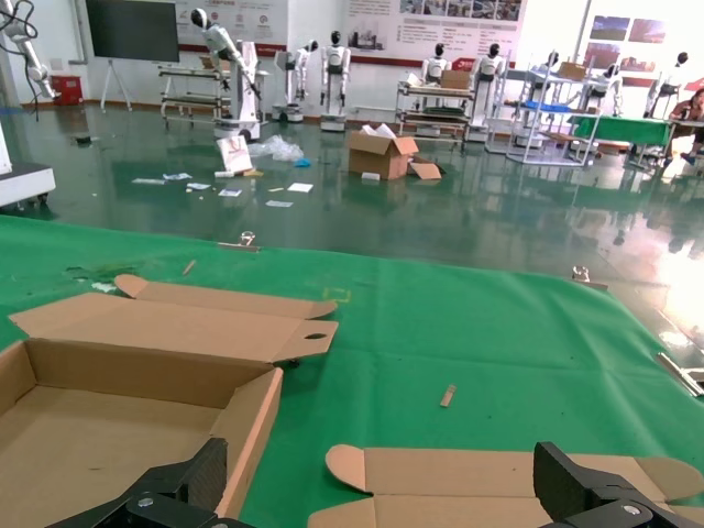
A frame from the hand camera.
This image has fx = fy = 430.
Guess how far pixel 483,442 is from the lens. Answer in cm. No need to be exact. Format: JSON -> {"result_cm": 39}
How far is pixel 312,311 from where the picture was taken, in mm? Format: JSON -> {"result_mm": 573}
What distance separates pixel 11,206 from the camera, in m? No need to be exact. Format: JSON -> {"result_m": 2.66}
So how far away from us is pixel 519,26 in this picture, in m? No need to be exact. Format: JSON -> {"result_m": 5.18}
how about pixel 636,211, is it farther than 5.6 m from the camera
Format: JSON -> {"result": false}
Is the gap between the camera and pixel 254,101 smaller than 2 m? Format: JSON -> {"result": false}
